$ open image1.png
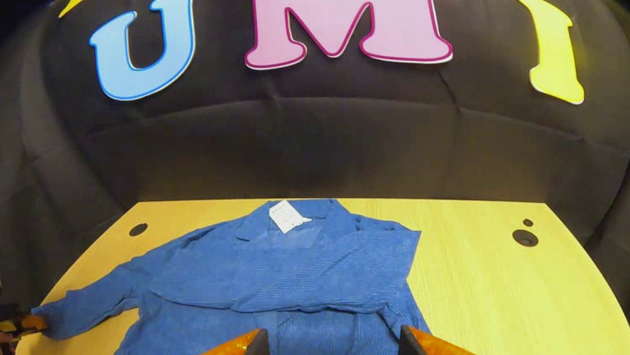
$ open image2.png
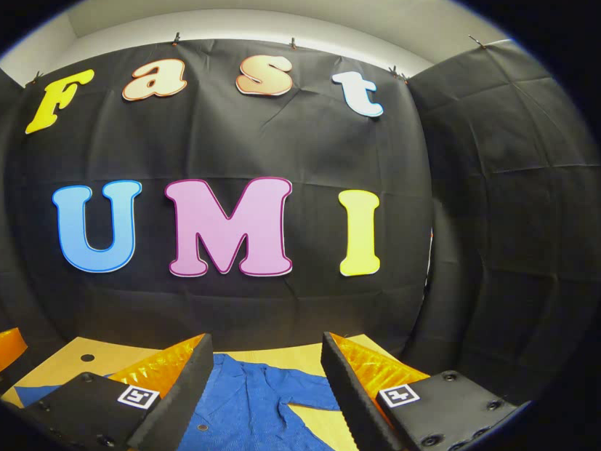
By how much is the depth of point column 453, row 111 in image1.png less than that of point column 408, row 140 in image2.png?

0.435 m

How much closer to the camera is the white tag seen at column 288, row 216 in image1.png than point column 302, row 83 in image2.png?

0.213 m

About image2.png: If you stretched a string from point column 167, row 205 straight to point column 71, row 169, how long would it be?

~0.404 m

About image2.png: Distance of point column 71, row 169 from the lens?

~0.453 m

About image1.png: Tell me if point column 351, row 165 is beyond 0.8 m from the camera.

No

